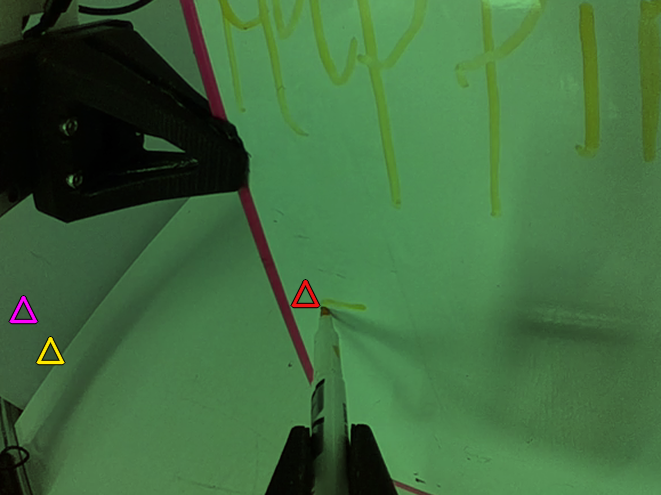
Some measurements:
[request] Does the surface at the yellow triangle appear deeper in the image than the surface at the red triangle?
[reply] Yes
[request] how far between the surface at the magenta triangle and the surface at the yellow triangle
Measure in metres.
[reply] The surface at the yellow triangle lies at a distance from the surface at the magenta triangle of about 0.075 metres.
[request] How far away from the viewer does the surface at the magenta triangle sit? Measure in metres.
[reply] The z-distance from the camera to the surface at the magenta triangle is 0.425 metres.
